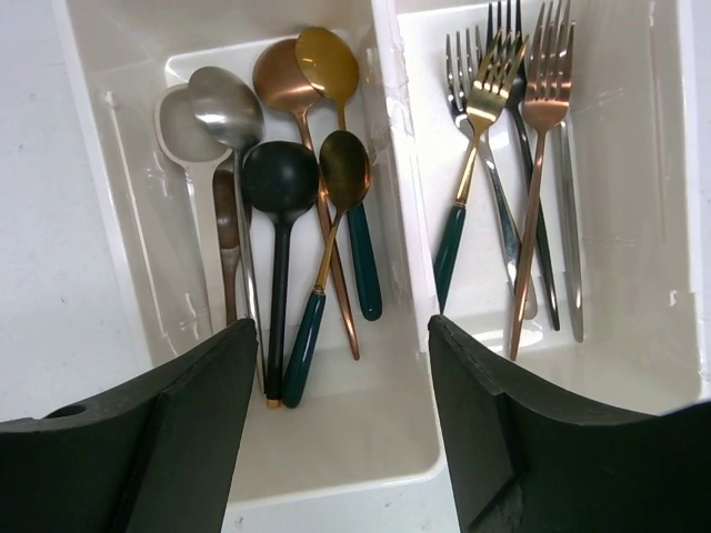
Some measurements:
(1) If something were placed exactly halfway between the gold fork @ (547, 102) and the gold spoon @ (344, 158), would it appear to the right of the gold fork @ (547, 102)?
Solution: No.
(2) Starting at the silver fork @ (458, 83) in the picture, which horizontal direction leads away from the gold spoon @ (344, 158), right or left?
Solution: Right.
